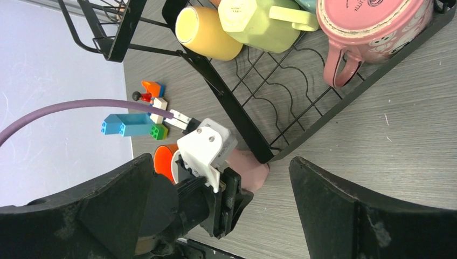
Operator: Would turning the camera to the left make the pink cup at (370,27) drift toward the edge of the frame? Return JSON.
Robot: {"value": "yes"}
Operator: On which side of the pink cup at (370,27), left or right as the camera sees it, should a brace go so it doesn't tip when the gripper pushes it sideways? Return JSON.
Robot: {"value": "right"}
